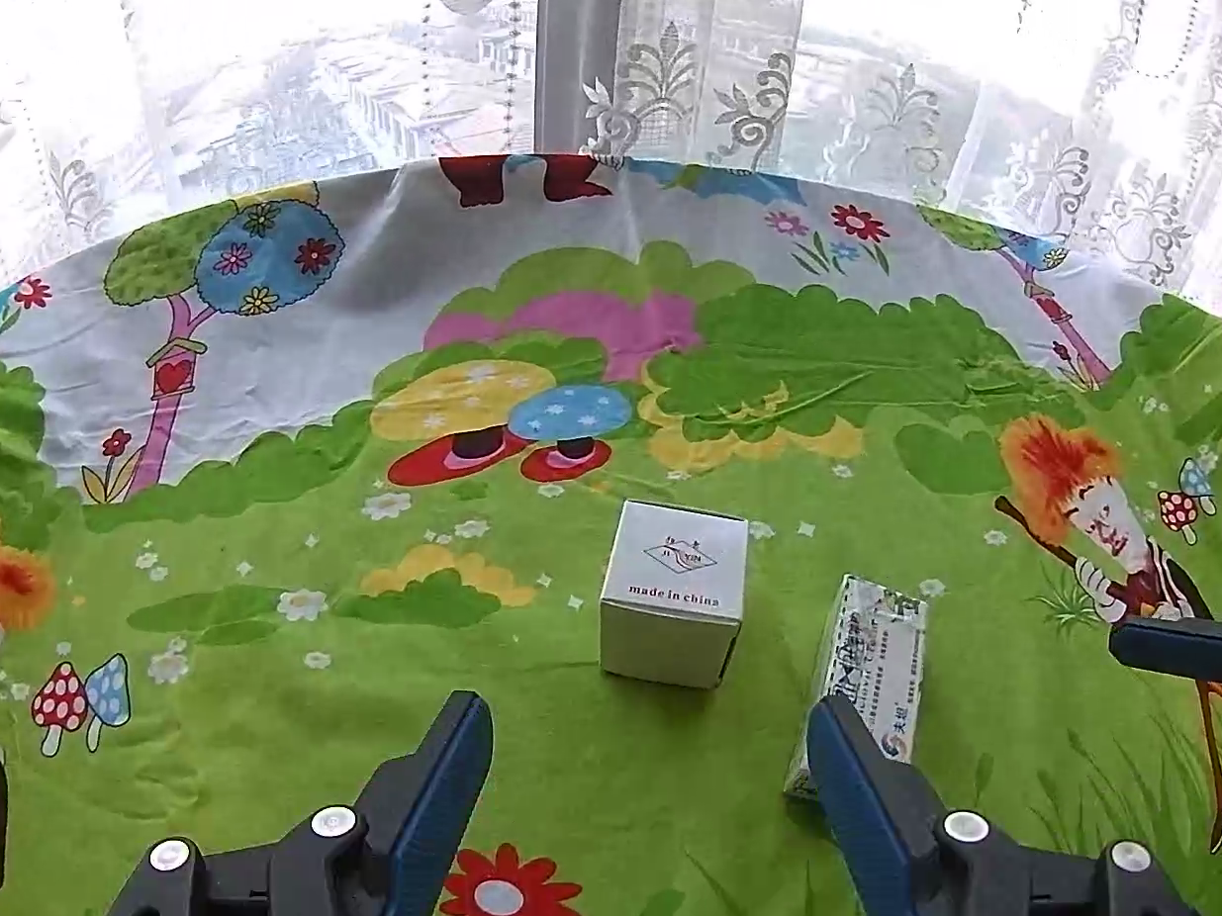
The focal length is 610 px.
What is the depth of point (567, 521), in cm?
23.6
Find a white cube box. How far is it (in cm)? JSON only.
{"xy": [676, 565], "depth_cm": 17.6}
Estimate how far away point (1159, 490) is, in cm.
29.5
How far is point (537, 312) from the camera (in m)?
0.310
